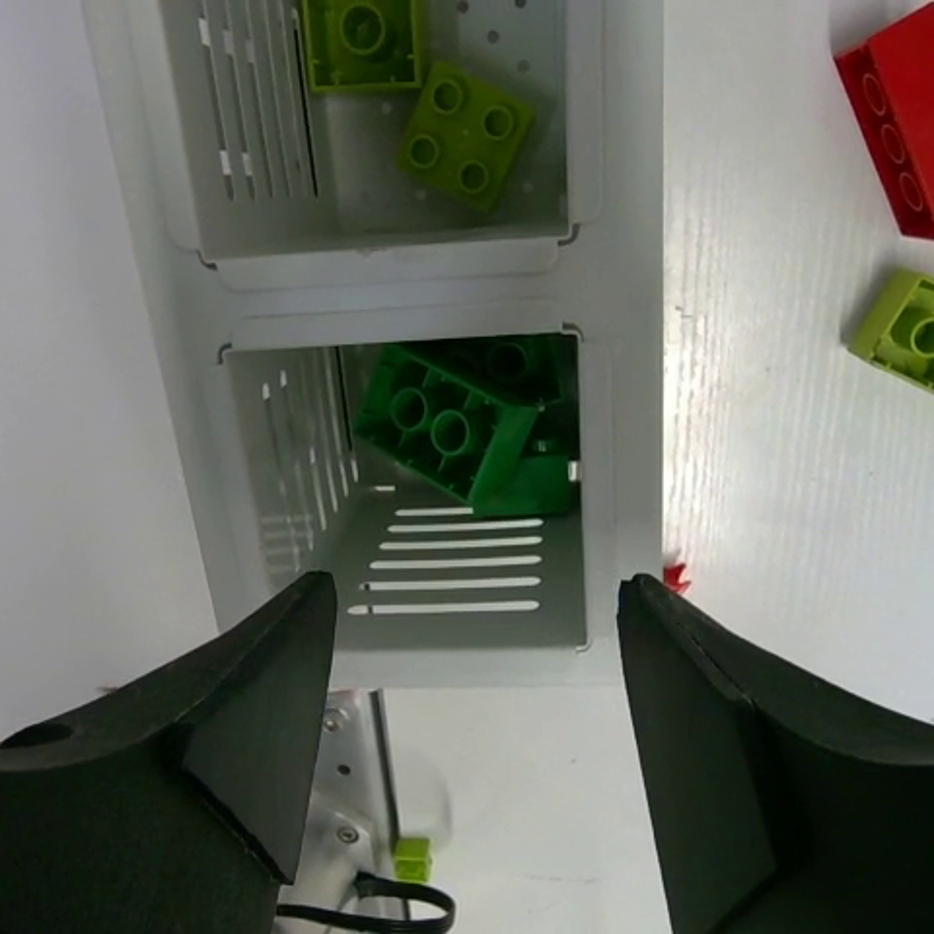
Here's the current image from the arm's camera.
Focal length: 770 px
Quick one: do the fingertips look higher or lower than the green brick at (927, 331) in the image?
Lower
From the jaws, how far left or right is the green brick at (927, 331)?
Right 150 millimeters
